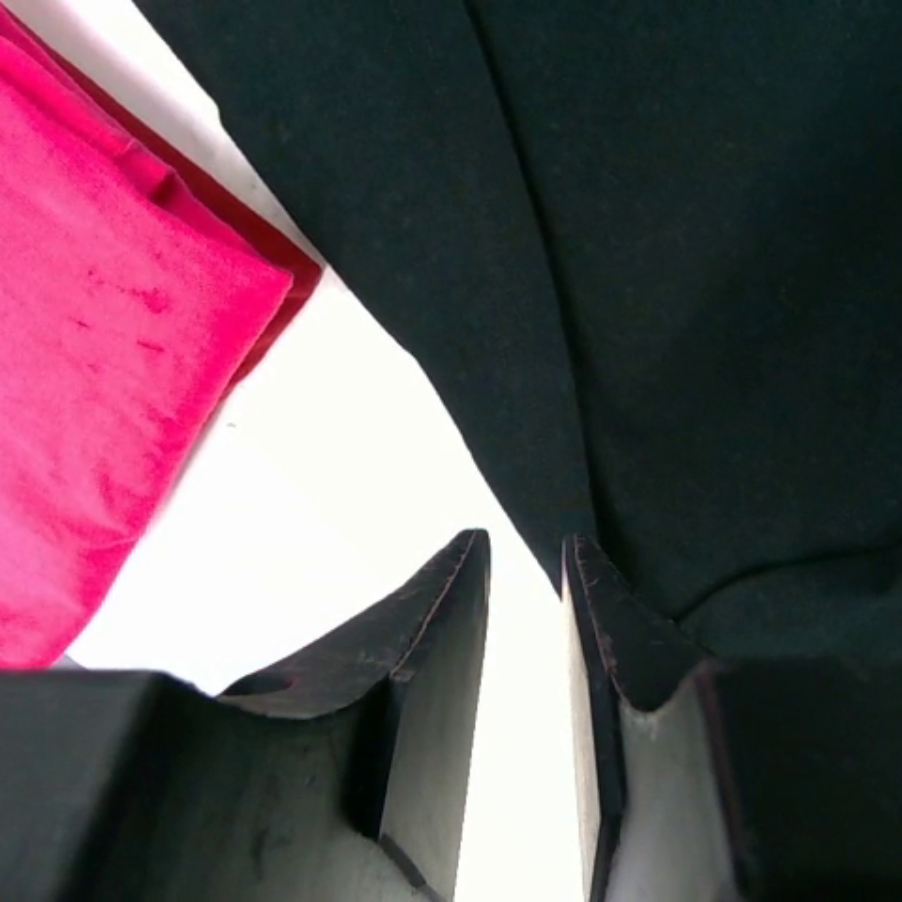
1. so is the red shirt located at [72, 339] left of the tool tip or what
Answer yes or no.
Yes.
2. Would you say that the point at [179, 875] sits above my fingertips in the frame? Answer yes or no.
No.
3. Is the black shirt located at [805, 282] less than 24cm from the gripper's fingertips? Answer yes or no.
Yes.
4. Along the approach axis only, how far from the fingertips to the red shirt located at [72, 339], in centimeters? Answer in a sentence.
The approach depth from the fingertips to the red shirt located at [72, 339] is about 7.8cm.
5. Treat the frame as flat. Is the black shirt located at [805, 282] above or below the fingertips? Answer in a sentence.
The black shirt located at [805, 282] appears above the fingertips in the frame.
